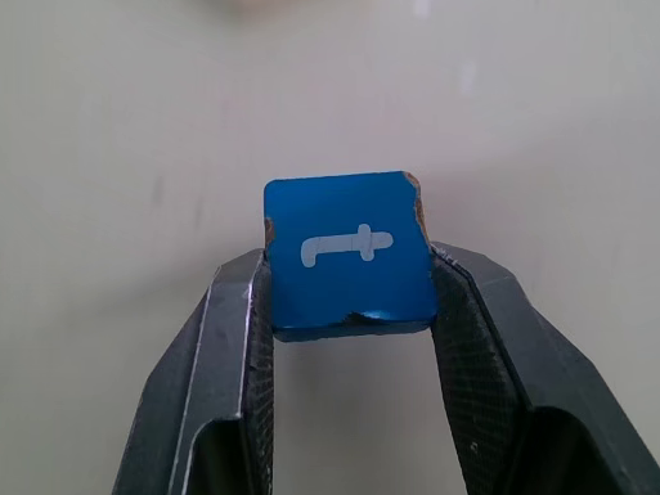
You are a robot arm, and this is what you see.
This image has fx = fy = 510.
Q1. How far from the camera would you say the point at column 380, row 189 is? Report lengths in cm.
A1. approximately 10.5 centimeters

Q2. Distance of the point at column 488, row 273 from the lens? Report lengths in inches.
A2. approximately 3.2 inches

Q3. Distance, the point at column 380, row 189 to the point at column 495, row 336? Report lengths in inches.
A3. approximately 1.8 inches

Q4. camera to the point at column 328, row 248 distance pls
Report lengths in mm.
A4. approximately 98 millimeters

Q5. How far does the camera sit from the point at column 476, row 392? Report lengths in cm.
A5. approximately 7.2 centimeters

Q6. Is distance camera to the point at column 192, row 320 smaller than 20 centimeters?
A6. yep

